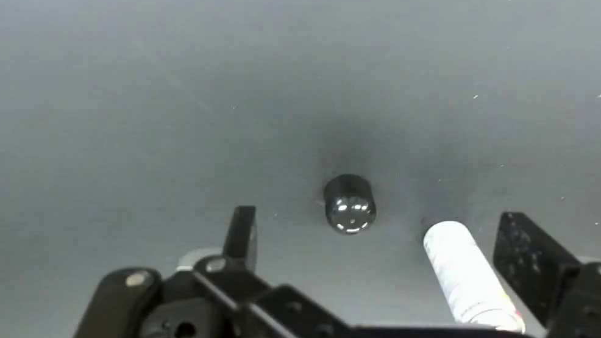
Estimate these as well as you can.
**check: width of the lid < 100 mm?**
yep

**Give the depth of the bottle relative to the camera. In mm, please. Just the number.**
420

